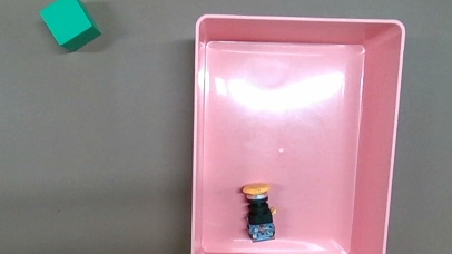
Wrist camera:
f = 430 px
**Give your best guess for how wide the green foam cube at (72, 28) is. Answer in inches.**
2.1

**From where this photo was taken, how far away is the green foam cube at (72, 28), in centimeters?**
53.7

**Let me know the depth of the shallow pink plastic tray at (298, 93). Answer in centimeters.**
59.7

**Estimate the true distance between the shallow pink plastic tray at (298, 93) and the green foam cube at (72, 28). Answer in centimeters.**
30.8

